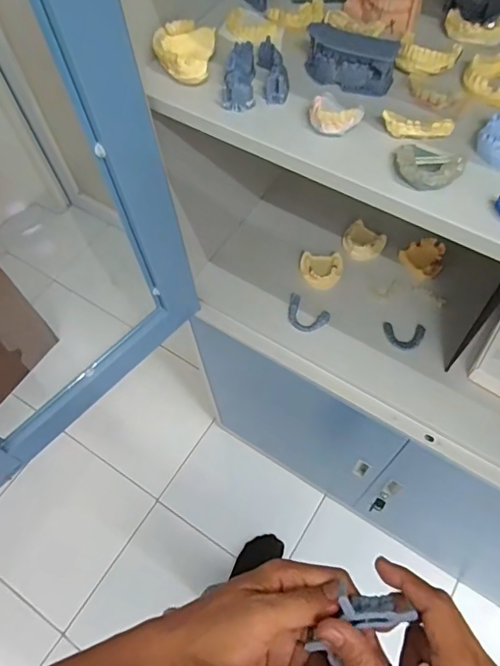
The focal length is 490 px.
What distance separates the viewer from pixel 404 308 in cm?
81.9

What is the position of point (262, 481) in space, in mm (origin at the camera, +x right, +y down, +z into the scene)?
(35, 434, 1445)

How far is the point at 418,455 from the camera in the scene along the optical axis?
134.6cm

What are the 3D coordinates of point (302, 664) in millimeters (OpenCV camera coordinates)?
(39, 248, 370)

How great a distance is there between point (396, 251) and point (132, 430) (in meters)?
0.877

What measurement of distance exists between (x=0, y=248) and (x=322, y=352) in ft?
4.356

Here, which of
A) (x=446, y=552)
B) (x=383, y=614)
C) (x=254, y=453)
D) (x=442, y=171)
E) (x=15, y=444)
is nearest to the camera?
(x=383, y=614)

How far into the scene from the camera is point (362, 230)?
88.0cm

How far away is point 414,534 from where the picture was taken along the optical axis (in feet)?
4.414

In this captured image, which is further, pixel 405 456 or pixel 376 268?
pixel 405 456

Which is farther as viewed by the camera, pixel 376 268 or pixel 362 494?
pixel 362 494

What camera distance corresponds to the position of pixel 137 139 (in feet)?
1.782

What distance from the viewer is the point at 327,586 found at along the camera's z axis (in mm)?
357

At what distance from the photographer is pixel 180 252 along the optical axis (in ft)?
2.388

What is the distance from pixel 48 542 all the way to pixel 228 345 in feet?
2.591

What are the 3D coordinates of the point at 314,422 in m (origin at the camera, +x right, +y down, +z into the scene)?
(0.190, 0.266, 1.468)

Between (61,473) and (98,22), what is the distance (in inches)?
53.45

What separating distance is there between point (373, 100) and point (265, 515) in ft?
3.928

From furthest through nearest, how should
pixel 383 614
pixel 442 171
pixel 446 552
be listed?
pixel 446 552 > pixel 442 171 > pixel 383 614

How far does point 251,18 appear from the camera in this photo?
53.1 centimetres

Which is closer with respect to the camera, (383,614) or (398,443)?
(383,614)

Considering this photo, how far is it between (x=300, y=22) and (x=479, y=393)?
56.4cm

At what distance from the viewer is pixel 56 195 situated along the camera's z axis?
67.07 inches
